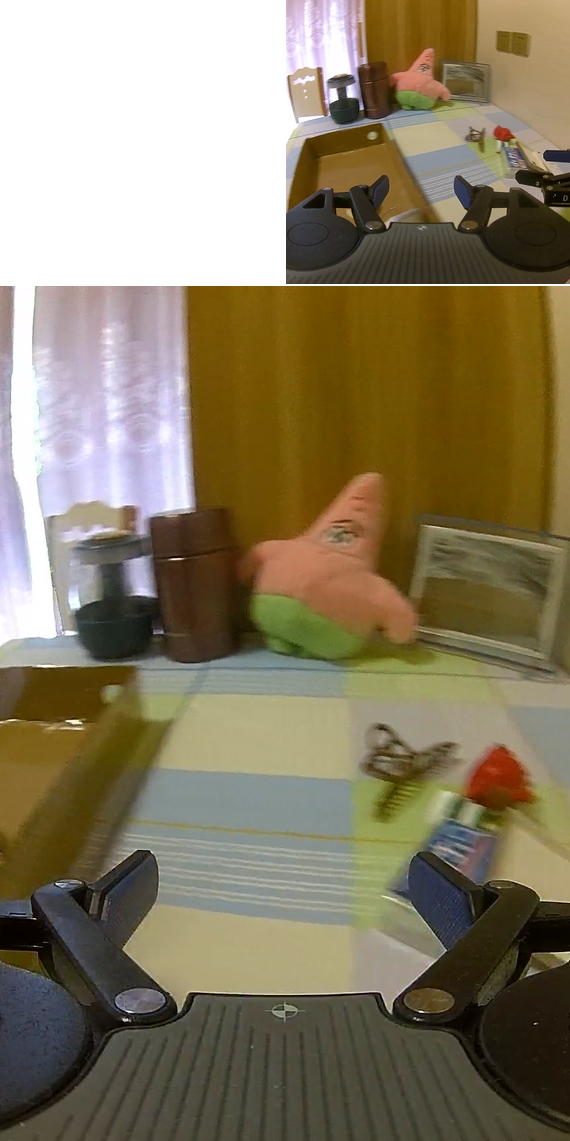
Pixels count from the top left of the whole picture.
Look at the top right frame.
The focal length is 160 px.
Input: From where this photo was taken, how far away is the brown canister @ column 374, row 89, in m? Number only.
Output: 0.51
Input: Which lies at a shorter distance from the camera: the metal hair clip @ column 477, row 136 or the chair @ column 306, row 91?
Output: metal hair clip
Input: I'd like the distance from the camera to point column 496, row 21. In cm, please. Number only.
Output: 50
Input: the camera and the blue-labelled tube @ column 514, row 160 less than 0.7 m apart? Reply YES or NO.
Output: YES
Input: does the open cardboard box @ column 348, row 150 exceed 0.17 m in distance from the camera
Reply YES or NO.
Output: YES
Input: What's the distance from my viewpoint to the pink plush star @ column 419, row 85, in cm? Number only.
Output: 54
